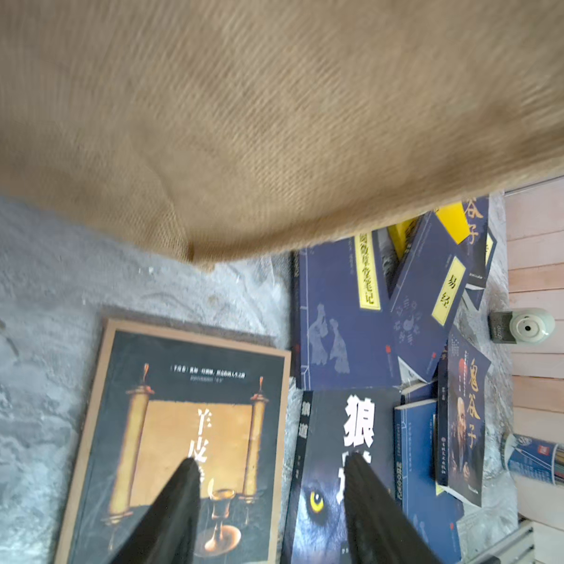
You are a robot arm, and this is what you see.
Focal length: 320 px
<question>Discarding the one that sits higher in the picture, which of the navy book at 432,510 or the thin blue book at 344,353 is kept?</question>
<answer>the navy book</answer>
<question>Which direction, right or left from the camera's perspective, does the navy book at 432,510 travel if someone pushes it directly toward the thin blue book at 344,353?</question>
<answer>left</answer>
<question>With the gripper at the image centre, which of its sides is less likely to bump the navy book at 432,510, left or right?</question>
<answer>left</answer>
